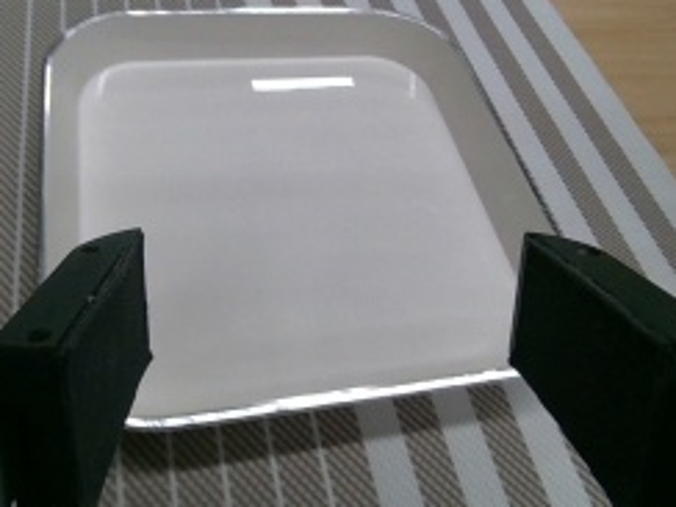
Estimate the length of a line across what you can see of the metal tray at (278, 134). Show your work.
Real span ~ 16.3 cm
Edges: (44, 224), (537, 209)
Span in the image = sqrt((537 - 44)**2 + (224 - 209)**2) = 493 px
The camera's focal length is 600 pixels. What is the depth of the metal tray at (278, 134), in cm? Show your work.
Depth = focal length * real span / span in the image = 600 * 16.3 / 493 = 19.8 cm
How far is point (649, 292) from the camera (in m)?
0.079
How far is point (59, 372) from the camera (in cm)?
6.8
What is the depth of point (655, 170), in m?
0.232
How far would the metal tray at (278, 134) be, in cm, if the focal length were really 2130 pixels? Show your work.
Depth = focal length * real span / span in the image = 2130 * 16.3 / 493 = 70.4 cm
